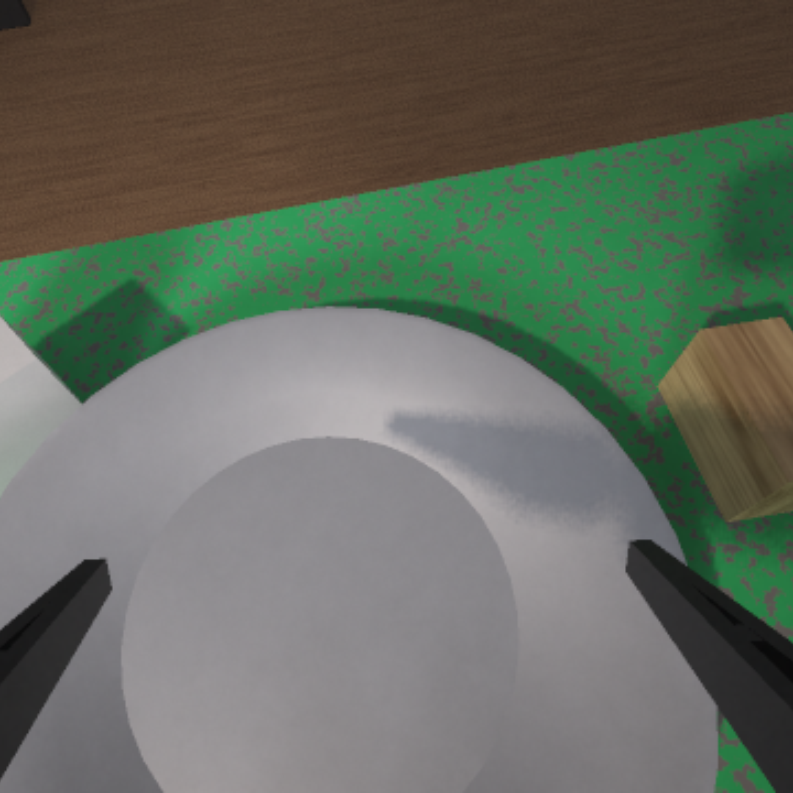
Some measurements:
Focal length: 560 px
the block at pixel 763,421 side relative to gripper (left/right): Right.
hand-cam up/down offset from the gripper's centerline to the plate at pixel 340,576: 44 mm down.
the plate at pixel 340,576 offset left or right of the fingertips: 7 mm to the left.
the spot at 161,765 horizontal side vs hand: Left.
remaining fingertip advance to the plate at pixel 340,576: 58 mm.
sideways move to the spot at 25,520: 101 mm to the left.
